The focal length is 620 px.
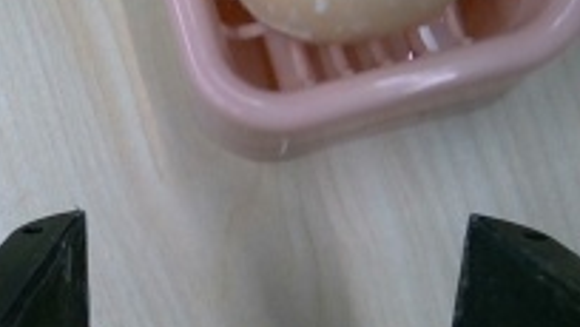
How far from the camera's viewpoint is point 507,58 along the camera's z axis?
0.421ft

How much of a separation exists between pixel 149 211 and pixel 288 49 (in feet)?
0.177

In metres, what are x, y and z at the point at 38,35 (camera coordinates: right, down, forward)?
(-0.065, -0.033, 0.156)

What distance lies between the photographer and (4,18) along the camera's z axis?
0.510 ft

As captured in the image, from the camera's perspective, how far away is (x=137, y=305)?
0.149m

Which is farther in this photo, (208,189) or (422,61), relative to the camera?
(208,189)

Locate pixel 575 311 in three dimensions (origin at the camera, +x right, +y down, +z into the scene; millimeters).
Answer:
(32, 17, 73)

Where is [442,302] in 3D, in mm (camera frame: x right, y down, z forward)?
(37, 34, 155)

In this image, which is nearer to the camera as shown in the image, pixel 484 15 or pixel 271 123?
pixel 271 123

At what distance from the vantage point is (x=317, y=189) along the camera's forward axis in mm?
156

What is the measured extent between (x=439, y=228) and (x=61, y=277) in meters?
0.102

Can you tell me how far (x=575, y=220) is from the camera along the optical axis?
16.0 centimetres

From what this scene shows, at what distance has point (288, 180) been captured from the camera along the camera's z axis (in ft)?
0.510

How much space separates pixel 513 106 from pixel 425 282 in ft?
0.160

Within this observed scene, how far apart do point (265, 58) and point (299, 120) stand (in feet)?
0.054

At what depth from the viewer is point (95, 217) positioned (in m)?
0.151

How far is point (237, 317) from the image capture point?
15.1cm

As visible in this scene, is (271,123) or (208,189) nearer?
(271,123)

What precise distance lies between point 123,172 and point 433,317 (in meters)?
0.085

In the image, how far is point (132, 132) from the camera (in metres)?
0.154
